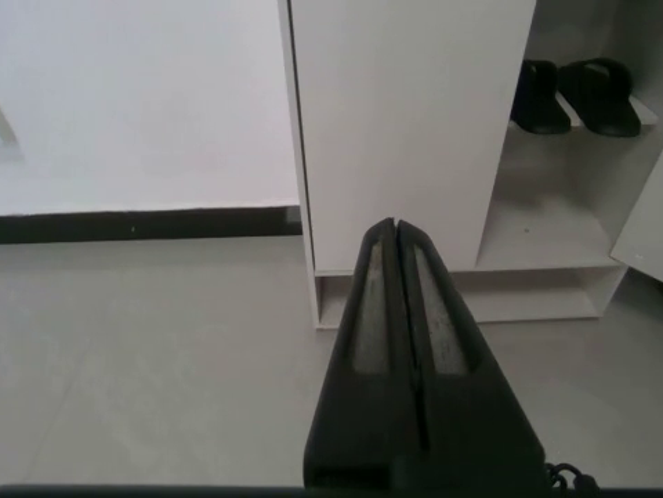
Please report the distance between the lens and the surface at (123, 327).
A) 37 cm
B) 93 cm
C) 59 cm
-> B)
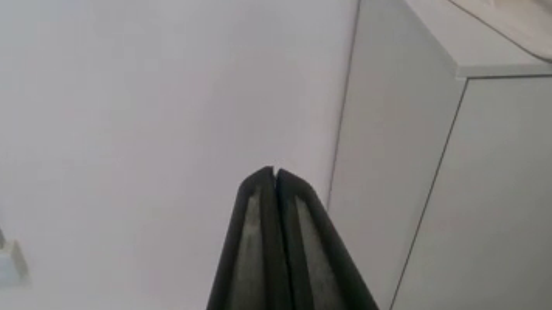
Please report the distance between the lens and the surface at (393, 113).
A) 36 cm
B) 61 cm
-> B)
